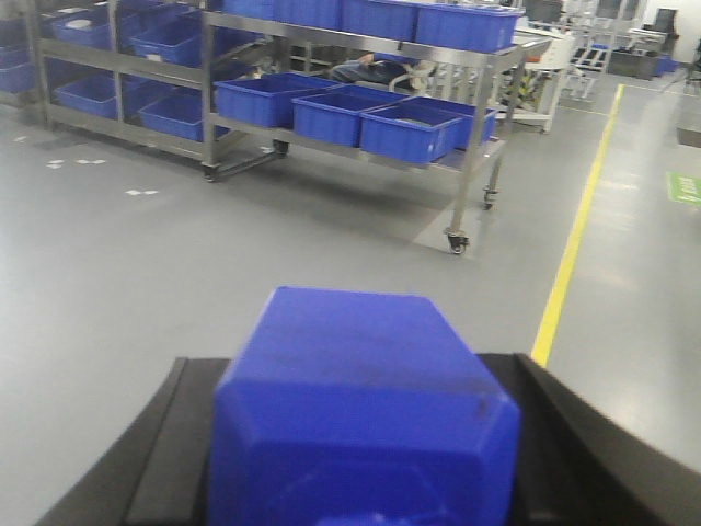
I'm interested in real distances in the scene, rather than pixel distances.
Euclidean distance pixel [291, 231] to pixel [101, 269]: 0.83 m.
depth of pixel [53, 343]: 1.69 m.
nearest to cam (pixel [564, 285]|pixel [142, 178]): Pixel [564, 285].
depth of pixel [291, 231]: 2.53 m.
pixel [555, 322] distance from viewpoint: 2.05 m.
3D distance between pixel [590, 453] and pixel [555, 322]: 2.12 m.
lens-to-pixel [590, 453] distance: 0.08 m.
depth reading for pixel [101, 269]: 2.09 m.
